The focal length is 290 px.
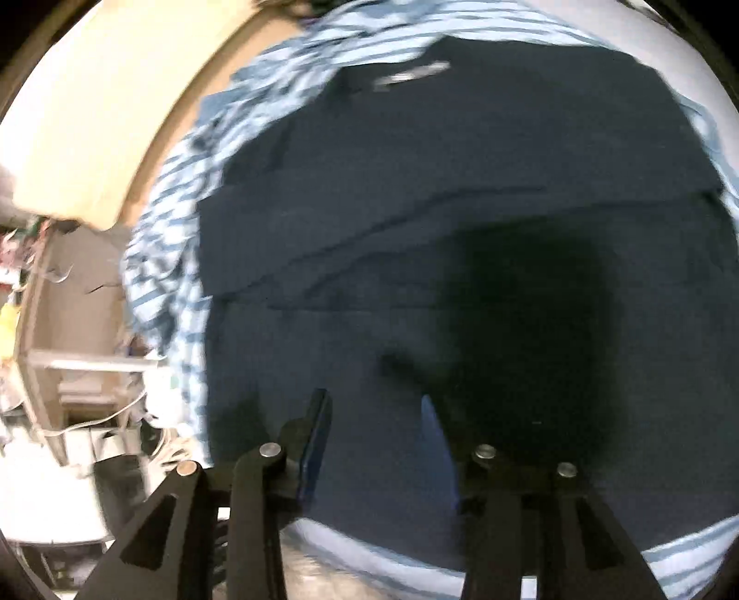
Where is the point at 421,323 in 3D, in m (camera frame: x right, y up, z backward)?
(0.030, -0.002, -0.173)

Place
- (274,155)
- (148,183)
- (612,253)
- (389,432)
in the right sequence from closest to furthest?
(612,253), (389,432), (274,155), (148,183)

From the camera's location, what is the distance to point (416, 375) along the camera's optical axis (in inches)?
6.73

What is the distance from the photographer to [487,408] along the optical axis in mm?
149

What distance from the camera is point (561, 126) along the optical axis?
12.7 cm

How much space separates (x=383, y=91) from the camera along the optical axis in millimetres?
211

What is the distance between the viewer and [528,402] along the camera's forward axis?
0.452 ft

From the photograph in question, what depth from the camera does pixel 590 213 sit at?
12.2cm

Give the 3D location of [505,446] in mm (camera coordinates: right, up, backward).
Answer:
(76, -72, -140)

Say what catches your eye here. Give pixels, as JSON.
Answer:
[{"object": "pale wooden board", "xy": [93, 116]}]

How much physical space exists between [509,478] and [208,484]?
9.0 centimetres

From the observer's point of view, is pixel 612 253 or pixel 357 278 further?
pixel 357 278

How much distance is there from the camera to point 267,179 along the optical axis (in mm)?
255

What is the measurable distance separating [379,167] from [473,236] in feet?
0.306

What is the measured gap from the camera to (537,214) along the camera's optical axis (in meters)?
0.139

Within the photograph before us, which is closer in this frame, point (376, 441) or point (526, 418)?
point (526, 418)

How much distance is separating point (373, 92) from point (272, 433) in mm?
339

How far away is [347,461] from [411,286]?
131mm
